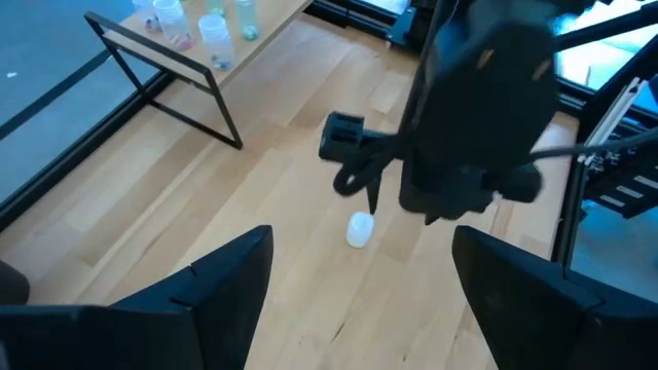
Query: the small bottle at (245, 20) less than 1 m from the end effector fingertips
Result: Yes.
